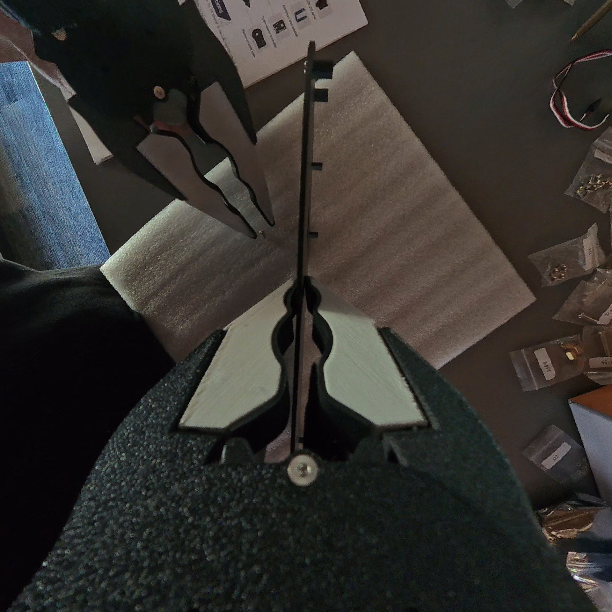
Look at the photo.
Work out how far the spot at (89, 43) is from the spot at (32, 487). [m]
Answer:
about 0.225 meters
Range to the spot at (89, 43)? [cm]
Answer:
about 13.0 centimeters
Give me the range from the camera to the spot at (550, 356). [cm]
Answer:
about 24.2 centimeters
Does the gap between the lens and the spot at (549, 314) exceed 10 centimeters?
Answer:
yes
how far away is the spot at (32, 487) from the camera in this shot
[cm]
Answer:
about 12.7 centimeters
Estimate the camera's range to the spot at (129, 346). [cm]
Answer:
about 22.4 centimeters
